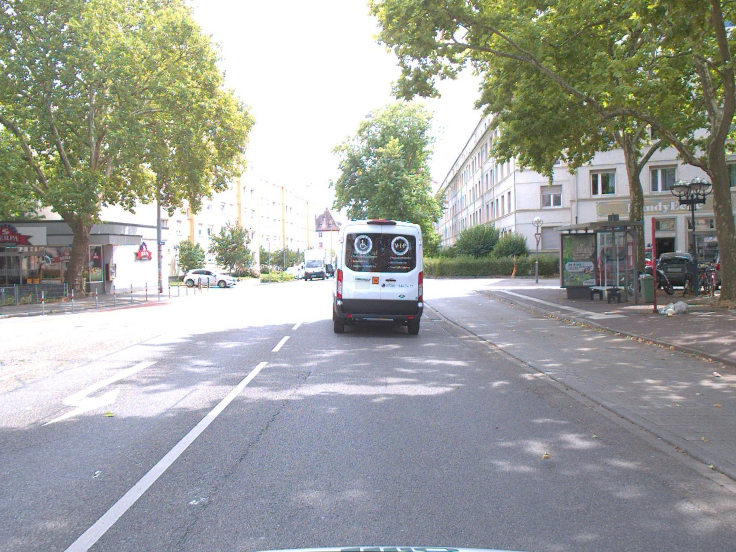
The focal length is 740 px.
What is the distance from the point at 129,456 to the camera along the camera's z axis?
244 inches

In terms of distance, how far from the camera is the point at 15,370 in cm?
1148

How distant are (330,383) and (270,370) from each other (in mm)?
1527

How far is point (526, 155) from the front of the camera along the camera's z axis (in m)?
29.6

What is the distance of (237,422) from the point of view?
747 cm

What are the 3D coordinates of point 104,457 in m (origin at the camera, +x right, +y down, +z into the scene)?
(-2.17, 1.43, 6.10)

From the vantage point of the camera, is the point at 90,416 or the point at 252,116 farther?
the point at 252,116

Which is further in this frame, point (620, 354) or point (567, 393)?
point (620, 354)

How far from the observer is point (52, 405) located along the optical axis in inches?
328

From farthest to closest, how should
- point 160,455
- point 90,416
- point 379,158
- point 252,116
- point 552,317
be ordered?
1. point 379,158
2. point 252,116
3. point 552,317
4. point 90,416
5. point 160,455

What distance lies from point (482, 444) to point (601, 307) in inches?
611

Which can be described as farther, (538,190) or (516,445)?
(538,190)

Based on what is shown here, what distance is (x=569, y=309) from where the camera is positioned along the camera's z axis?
2139 centimetres

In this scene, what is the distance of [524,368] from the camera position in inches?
455

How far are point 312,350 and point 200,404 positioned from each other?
516 centimetres

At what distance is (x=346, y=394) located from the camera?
9.11 m

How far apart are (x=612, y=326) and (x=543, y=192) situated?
4524 centimetres

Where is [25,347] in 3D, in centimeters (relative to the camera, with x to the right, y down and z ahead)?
(-698, 138, 1510)

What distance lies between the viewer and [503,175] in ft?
211

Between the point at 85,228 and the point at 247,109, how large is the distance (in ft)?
37.6

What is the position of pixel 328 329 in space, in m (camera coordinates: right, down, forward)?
(-0.97, 1.22, 17.92)

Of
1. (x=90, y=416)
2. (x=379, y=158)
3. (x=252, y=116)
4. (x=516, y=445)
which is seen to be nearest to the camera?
(x=516, y=445)

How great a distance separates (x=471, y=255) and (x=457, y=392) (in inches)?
1763
